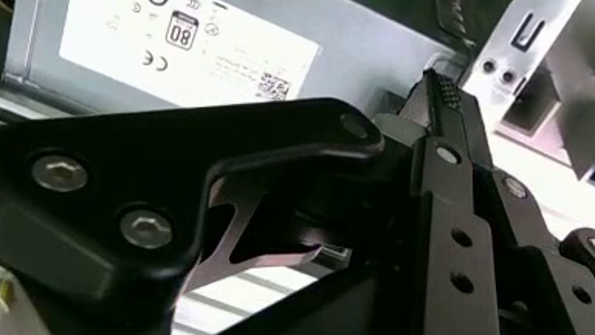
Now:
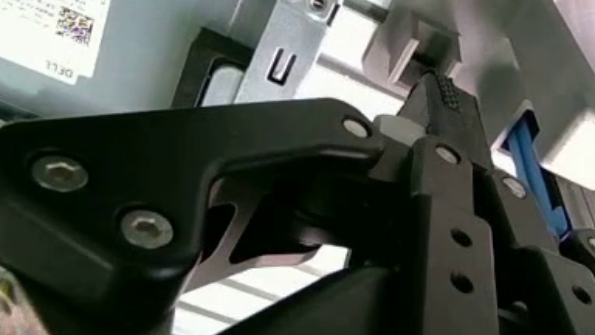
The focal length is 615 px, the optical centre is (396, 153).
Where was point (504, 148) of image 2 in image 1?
[593, 180]
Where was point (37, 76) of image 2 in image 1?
hidden
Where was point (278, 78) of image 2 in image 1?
hidden
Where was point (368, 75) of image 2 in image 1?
hidden
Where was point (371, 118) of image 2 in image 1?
hidden
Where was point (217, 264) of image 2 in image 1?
on the gripper
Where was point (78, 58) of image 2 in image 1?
hidden
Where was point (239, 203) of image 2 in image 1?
on the gripper
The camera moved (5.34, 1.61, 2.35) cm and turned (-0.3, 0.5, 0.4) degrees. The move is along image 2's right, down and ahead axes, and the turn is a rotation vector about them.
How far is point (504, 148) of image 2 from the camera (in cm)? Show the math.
Same point in image 1: (593, 180)
Lens distortion: small
Without the rotation = (593, 180) rotated by (0.3, -0.5, -0.4) degrees = (587, 175)
Parallax in x = 587 − 504 = 83 px
Pixels from centre = 587 − 396 = 191 px
Depth = (focal length × move right − pixels from centre × move ahead) ÷ parallax = (615 × 5.34 − 191 × 2.35) ÷ 83 = (3284.1 − 448.85) ÷ 83 = 2835.25 ÷ 83 = 34.2 cm
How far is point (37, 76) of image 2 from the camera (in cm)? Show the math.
Same point in image 1: hidden, so can't triangulate
Estimated depth ≈ 19.3 cm
